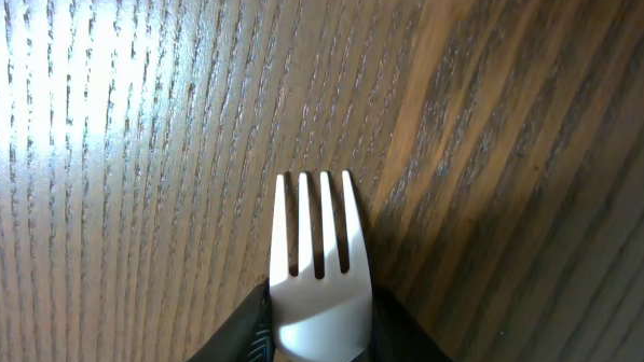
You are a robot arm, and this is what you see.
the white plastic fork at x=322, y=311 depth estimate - 3 in
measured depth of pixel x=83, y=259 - 4 in
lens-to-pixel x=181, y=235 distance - 4 in
